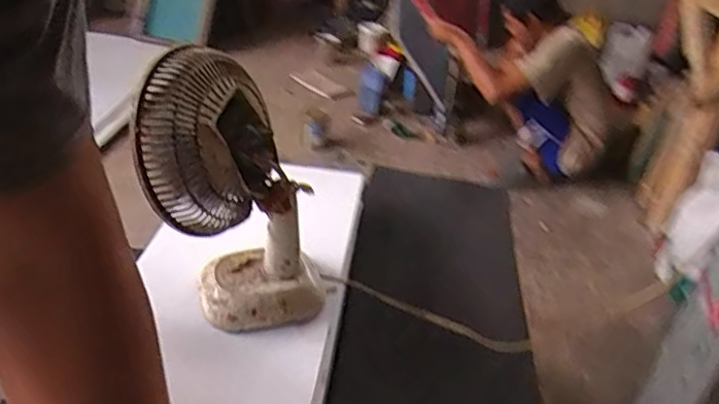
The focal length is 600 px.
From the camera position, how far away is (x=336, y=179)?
3.292ft

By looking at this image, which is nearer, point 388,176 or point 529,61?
point 388,176

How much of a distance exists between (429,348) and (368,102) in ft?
5.121

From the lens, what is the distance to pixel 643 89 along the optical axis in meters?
2.291

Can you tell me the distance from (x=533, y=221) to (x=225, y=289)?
4.229 ft

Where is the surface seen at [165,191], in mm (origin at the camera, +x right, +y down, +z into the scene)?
(-199, -11, 615)

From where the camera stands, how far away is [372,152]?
7.269 feet

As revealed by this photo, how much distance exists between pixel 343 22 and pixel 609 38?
1160mm

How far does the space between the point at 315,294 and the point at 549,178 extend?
1313mm

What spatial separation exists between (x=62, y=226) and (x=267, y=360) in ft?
1.400

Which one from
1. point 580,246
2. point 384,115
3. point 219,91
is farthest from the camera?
point 384,115

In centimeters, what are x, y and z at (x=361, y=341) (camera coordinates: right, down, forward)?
(0.2, 20.5, 88.4)

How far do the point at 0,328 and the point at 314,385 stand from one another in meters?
0.409

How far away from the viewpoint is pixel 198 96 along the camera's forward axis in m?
0.623

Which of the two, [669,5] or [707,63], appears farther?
[669,5]

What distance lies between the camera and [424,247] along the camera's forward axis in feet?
3.525

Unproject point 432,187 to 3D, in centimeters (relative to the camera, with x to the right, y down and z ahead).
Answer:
(14.1, -2.9, 116.4)

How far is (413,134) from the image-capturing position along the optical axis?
85.49 inches

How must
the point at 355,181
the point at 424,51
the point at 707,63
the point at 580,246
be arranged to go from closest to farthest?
the point at 355,181 < the point at 707,63 < the point at 580,246 < the point at 424,51

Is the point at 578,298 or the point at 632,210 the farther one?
the point at 632,210

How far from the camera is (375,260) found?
1.088m

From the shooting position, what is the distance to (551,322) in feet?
5.001

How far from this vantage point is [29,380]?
346 mm
